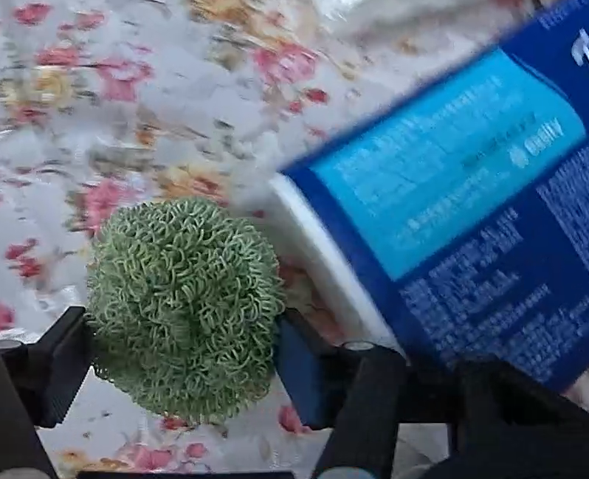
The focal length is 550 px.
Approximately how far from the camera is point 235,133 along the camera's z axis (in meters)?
0.203

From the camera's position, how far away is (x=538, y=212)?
5.40 inches

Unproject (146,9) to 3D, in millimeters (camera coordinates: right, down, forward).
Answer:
(-61, -98, 215)

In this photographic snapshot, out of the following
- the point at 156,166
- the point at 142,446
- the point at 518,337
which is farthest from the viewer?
the point at 156,166

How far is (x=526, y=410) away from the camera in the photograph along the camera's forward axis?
88 millimetres

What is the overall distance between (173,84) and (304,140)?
0.057 meters

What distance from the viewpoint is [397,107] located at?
147mm

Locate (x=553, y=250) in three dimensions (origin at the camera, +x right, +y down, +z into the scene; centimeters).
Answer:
(6.9, 0.4, 13.5)

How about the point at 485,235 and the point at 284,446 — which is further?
the point at 284,446

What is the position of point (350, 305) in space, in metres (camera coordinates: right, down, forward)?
(0.014, 0.016, 0.136)

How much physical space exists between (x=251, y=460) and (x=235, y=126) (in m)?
0.121

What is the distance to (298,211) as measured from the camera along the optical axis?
0.140 meters

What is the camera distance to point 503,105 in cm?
14.4

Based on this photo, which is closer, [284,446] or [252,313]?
[252,313]

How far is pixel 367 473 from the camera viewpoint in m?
0.068

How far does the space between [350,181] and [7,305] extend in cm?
13.4

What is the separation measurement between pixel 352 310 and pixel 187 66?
12.6cm

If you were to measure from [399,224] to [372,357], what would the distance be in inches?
1.69

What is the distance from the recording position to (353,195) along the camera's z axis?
0.139 meters

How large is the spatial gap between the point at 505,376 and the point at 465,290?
0.041 meters

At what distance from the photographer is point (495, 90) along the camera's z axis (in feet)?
0.478

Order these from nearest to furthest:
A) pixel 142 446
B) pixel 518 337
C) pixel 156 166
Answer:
1. pixel 518 337
2. pixel 142 446
3. pixel 156 166

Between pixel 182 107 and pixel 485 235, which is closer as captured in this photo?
pixel 485 235
